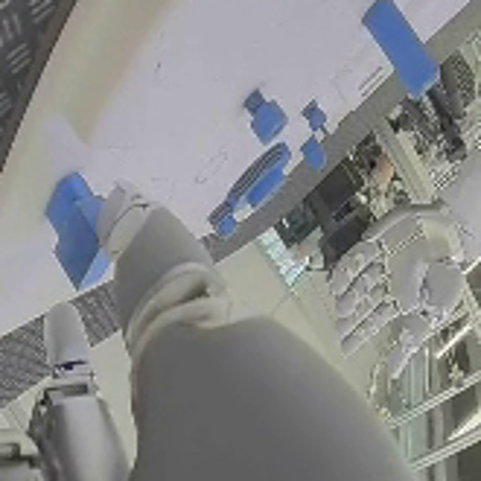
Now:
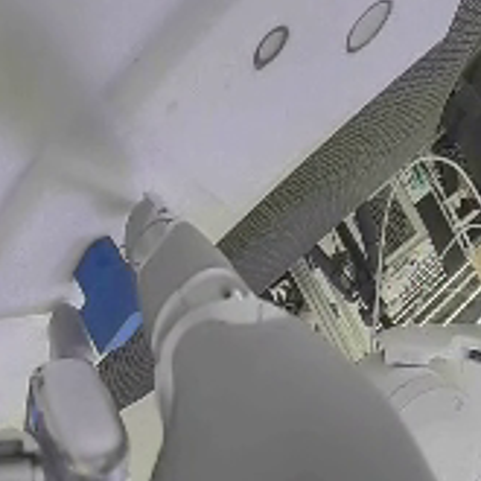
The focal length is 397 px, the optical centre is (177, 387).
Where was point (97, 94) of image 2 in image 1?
[404, 8]
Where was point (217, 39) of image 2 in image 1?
out of view
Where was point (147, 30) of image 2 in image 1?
out of view
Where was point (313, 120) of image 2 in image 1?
[447, 12]
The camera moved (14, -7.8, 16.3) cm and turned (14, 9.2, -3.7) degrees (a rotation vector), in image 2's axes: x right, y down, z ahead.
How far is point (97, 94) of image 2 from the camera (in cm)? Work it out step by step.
Match in image 1: (404, 8)
Lens distortion: too large to triangulate
Depth ~ 8.3 cm
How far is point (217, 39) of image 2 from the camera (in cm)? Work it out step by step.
Match in image 1: out of view, so can't triangulate
Depth ~ 8.5 cm
